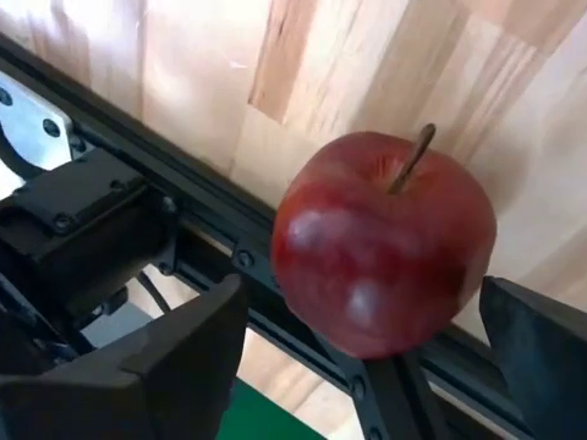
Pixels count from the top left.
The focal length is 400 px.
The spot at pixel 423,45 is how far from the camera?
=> 11.9cm
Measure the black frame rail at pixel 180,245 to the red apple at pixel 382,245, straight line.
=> 14.0cm
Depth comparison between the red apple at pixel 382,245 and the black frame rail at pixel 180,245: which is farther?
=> the black frame rail
